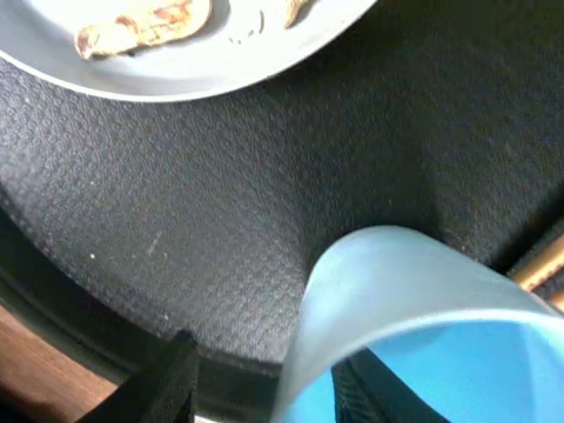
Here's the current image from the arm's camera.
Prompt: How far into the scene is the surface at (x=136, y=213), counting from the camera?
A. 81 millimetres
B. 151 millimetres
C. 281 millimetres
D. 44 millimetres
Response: B. 151 millimetres

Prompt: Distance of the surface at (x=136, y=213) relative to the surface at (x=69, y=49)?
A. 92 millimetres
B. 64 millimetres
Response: B. 64 millimetres

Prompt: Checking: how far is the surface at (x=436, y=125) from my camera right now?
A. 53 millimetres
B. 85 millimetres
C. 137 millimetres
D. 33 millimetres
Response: C. 137 millimetres

